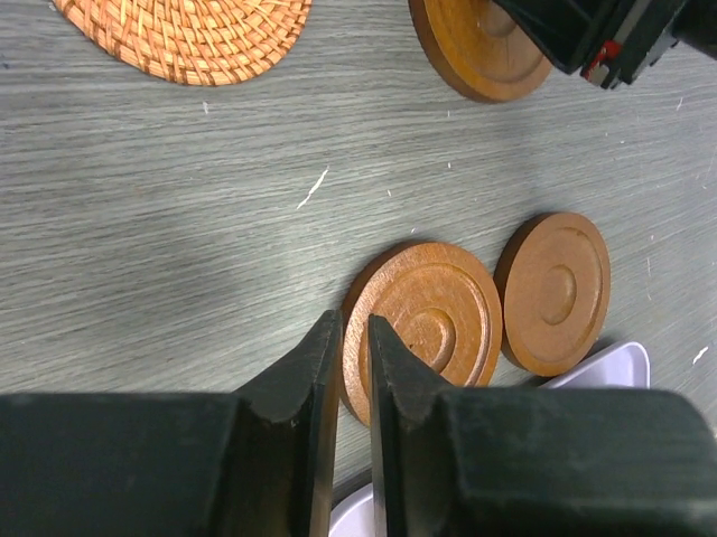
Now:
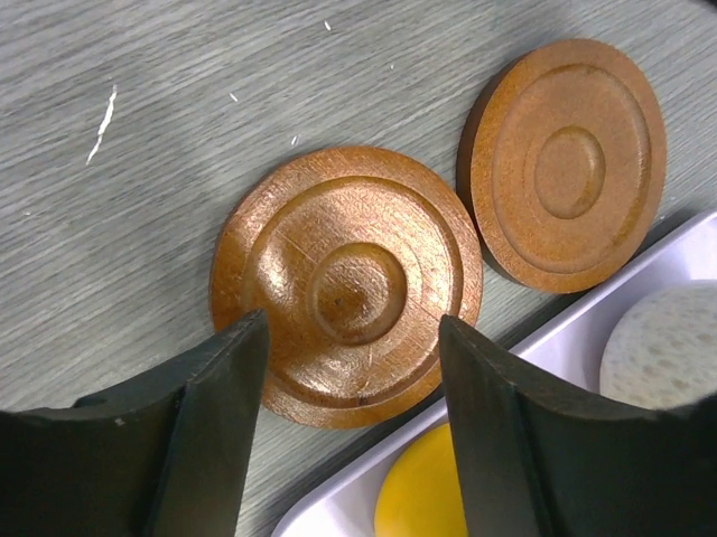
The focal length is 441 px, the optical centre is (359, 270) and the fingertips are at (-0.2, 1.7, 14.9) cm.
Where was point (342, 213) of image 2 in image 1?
[432, 285]
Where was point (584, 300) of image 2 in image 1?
[550, 383]
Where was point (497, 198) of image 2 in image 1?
[517, 300]
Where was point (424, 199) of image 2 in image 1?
[479, 290]
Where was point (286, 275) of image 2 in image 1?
[392, 318]
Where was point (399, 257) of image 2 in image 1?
[456, 324]
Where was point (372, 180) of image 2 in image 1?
[455, 269]
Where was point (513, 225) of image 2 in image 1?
[521, 320]
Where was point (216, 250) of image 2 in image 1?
[351, 290]
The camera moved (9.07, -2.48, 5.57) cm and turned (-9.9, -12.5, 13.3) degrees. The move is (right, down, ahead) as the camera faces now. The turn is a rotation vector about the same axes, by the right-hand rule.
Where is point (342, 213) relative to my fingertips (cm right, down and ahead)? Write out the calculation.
Match in image 1: (432, 285)
Lens distortion: small
Corrected for the turn = (432, 285) rotated by (9.9, 12.5, -13.3) degrees = (530, 177)
Disparity in x = 530 - 342 = 188 px
Pixels from centre = 530 - 359 = 171 px
Depth = (focal length · move right - pixels from centre · move ahead) / disparity = (441 · 9.07 - 171 · 5.57) / 188 = (3999.87 - 952.47) / 188 = 3047.4 / 188 = 16.2 cm
Right of the camera = (x - centre x) · depth / focal length = (342 - 359) · 16.2 / 441 = -0.6 cm
Down from the camera = (y - centre y) · depth / focal length = (213 - 270) · 16.2 / 441 = -2.1 cm
Offset = (right, down, depth) - fingertips = (-0.6, -2.1, 16.2) - (-0.2, 1.7, 14.9) = (-0.4, -3.8, 1.3) cm
Would closing now pinch that exact spot? no
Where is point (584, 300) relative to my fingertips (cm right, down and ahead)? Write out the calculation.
Match in image 1: (550, 383)
Lens distortion: small
Corrected for the turn = (550, 383) rotated by (9.9, 12.5, -13.3) degrees = (687, 251)
Disparity in x = 687 - 584 = 103 px
Pixels from centre = 687 - 359 = 328 px
Depth = (focal length · move right - pixels from centre · move ahead) / disparity = (441 · 9.07 - 328 · 5.57) / 103 = (3999.87 - 1826.96) / 103 = 2172.91 / 103 = 21.1 cm
Right of the camera = (x - centre x) · depth / focal length = (584 - 359) · 21.1 / 441 = 10.8 cm
Down from the camera = (y - centre y) · depth / focal length = (300 - 270) · 21.1 / 441 = 1.4 cm
Offset = (right, down, depth) - fingertips = (10.8, 1.4, 21.1) - (-0.2, 1.7, 14.9) = (11.0, -0.3, 6.2) cm
Would closing now pinch that exact spot? no
